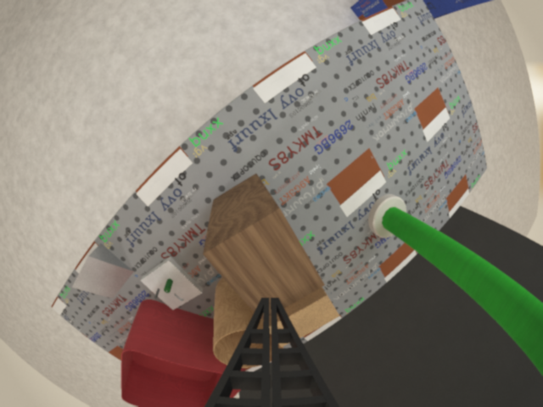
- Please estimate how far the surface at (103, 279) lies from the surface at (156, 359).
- about 296 mm
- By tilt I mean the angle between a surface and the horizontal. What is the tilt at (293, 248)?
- about 0°
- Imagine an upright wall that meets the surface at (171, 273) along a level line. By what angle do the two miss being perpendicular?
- about 0°
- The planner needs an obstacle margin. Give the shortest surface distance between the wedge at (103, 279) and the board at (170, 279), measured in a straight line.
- about 19 mm
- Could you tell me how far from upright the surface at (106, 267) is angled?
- about 59°
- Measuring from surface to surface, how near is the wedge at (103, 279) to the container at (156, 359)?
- about 52 mm
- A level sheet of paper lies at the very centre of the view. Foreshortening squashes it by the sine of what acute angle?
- about 69°
